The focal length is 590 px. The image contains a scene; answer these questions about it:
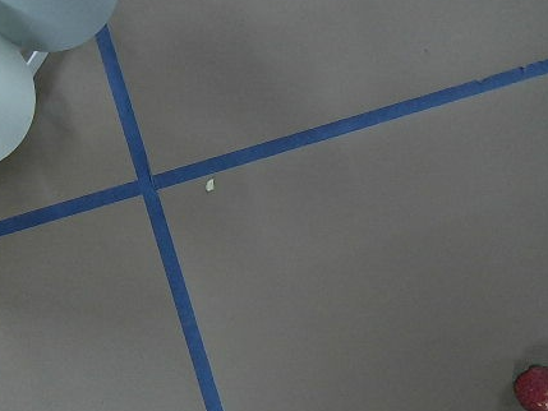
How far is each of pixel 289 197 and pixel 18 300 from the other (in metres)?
0.19

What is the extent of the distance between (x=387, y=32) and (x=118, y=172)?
205 mm

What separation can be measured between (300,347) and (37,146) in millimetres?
217

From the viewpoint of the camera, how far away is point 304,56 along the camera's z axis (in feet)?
1.32

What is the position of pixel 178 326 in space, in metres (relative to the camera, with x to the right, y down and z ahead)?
(-0.062, 0.078, 0.383)

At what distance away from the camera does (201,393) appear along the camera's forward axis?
38.0 cm

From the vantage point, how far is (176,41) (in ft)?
1.31

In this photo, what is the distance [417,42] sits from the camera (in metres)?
0.41

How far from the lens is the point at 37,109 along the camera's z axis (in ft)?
1.28

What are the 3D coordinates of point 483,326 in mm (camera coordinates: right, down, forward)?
(139, 80, 395)

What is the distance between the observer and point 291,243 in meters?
0.39

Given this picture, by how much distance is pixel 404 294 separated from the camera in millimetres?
394

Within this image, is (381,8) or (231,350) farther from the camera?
(381,8)

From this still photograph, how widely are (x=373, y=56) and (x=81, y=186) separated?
0.21 metres

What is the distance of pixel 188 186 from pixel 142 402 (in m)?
0.14

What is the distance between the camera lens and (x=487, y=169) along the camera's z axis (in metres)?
0.40

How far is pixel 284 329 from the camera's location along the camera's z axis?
0.39 metres

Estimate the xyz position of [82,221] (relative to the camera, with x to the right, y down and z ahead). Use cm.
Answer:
(-12.4, 1.0, 38.5)

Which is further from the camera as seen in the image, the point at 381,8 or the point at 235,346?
the point at 381,8

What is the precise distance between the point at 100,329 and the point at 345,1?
10.74 inches
